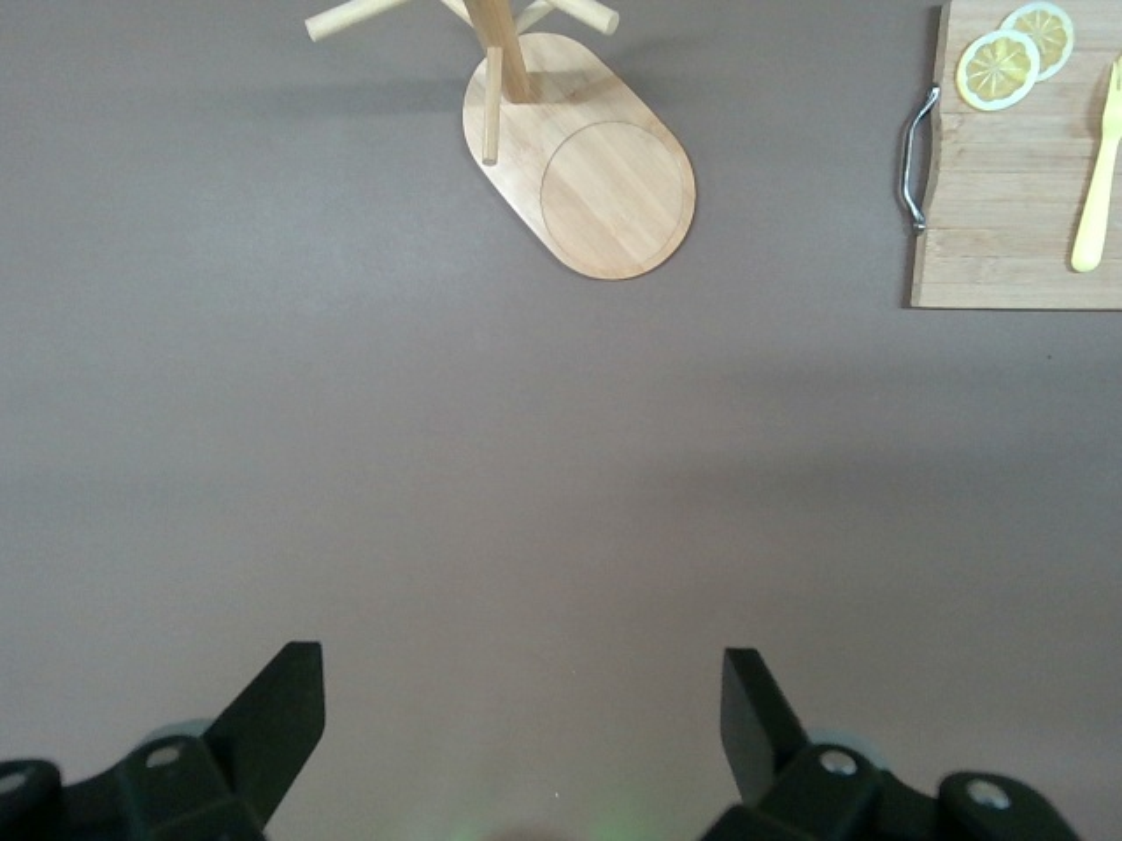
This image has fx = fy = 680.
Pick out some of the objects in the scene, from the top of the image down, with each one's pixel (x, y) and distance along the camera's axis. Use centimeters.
lemon slice: [998, 69]; 52.9 cm
wooden mug rack: [577, 155]; 55.9 cm
wooden cutting board: [1005, 193]; 55.1 cm

